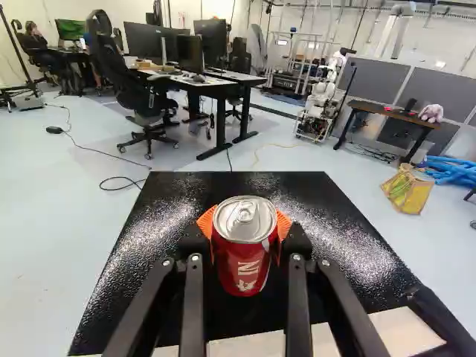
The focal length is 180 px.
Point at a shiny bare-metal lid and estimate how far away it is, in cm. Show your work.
Pixel: (243, 219)
Edge pixels: (213, 219), (277, 219)
Size in pixels = 277 - 213 = 64 px
Physical size ≈ 5.7 cm
Depth = focal length × physical size / size in pixels = 180 × 5.7 / 64 = 16.0 cm
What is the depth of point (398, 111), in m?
2.365
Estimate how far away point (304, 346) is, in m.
0.078
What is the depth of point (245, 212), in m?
0.160
